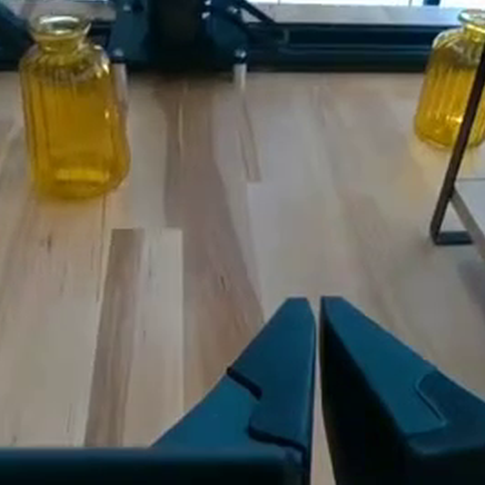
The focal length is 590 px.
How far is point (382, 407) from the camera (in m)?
0.065
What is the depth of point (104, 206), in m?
0.388
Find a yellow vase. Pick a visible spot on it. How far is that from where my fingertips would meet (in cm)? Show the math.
Where the fingertips would meet: at (317, 322), depth: about 10.9 cm
Yellow vase: at (73, 113), depth: about 36.6 cm
Ahead = object depth - fingertip depth = 36.6 - 10.9 = 25.7 cm
Right of the fingertips: about -12.6 cm
Down from the fingertips: about -8.6 cm
Distance = sqrt(ahead^2 + right^2 + down^2) = sqrt(25.7^2 + (-12.6)^2 + (-8.6)^2) = 29.9 cm
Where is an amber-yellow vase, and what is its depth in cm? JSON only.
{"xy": [456, 48], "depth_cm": 43.5}
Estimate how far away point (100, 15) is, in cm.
62.7
